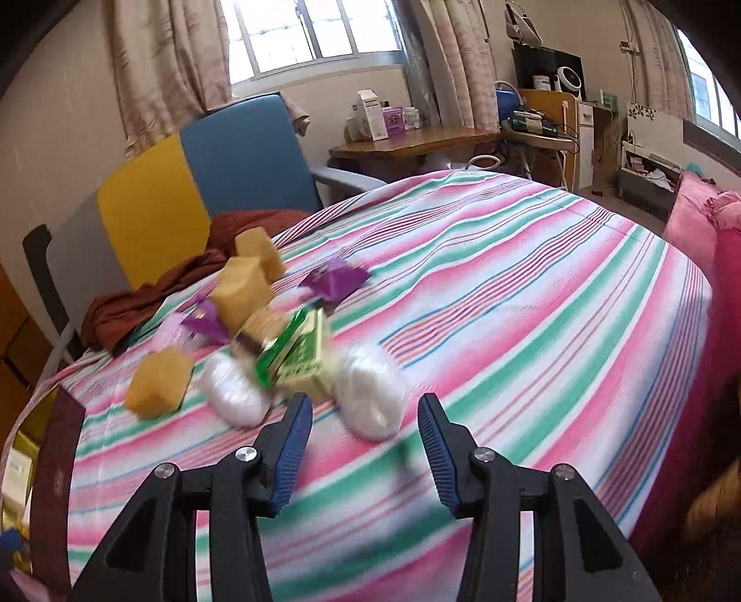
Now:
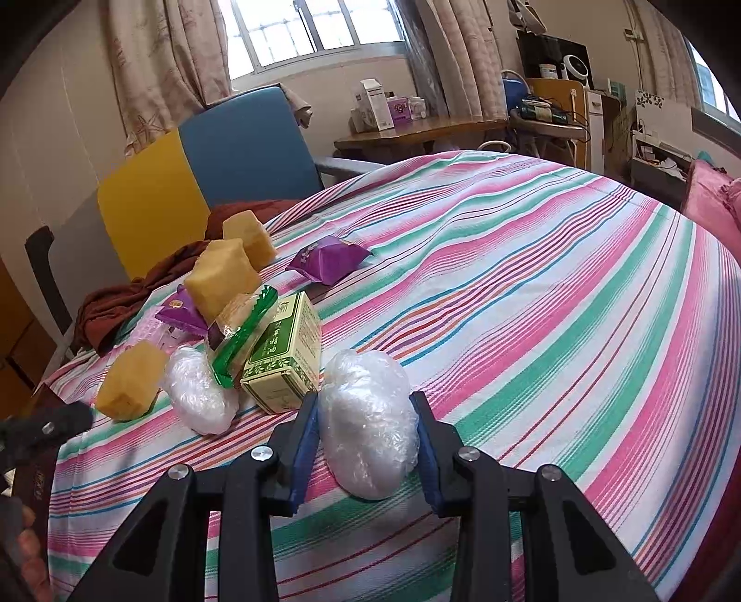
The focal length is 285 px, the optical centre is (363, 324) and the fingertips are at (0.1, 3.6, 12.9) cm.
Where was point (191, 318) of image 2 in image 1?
[212, 326]
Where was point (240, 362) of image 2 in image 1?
[275, 367]
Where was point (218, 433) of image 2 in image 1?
[253, 425]
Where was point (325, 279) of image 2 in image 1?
[335, 298]
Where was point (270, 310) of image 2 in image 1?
[300, 326]
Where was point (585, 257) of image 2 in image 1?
[555, 279]
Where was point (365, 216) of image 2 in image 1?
[365, 236]
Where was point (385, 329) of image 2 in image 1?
[386, 341]
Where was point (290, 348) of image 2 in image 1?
[317, 355]
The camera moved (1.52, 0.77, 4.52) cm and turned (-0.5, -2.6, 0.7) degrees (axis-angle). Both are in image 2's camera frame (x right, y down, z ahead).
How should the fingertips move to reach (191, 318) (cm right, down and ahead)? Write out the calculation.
Match in image 1: (212, 326)
Lens distortion: too large to triangulate
Depth ≈ 23.0 cm
Right of the camera ≈ -16.0 cm
Down from the camera ≈ -0.5 cm
From the fingertips = (right, down, depth) - fingertips = (-16.0, -0.5, 23.0) - (0.1, 3.6, 12.9) = (-16.1, -4.1, 10.1) cm
Between the fingers? no
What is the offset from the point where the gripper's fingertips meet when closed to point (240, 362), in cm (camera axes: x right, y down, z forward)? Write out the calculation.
Match in image 1: (275, 367)
Lens distortion: too large to triangulate
Depth ≈ 13.9 cm
Right of the camera ≈ -6.5 cm
Down from the camera ≈ 2.0 cm
From the fingertips = (right, down, depth) - fingertips = (-6.5, 2.0, 13.9) - (0.1, 3.6, 12.9) = (-6.6, -1.6, 1.0) cm
Between the fingers? no
